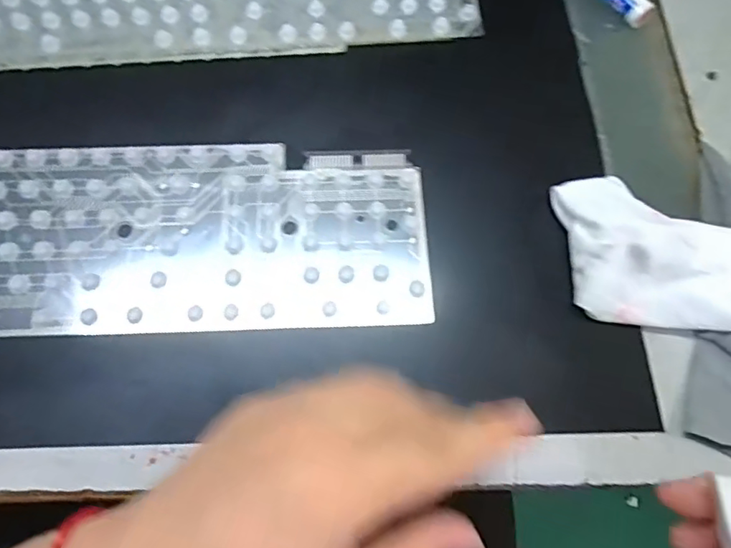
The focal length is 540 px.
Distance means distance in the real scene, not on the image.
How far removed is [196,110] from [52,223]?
113 millimetres

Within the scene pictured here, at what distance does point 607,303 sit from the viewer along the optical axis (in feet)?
0.943

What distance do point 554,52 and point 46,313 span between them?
344mm

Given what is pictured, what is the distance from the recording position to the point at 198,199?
30.8 cm

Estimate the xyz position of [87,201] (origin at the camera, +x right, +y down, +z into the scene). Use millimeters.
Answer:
(-160, -42, 304)

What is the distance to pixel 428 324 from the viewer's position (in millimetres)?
289

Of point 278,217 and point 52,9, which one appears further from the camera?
point 52,9

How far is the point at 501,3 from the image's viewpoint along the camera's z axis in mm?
358

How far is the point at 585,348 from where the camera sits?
0.968 ft

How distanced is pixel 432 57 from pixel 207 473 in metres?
0.277

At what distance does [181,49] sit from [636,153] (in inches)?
11.47

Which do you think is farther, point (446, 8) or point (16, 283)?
point (446, 8)

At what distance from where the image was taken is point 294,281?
0.963ft

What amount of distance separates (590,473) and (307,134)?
0.237m

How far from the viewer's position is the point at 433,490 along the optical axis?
0.186m

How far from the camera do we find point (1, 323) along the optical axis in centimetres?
28.0

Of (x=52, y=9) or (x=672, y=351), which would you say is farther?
(x=52, y=9)

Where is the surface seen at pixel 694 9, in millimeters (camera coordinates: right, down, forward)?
(227, -184, 373)

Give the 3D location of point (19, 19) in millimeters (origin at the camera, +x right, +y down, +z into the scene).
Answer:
(-227, -167, 338)

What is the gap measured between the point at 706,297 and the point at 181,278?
0.275 m

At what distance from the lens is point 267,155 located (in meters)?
0.317
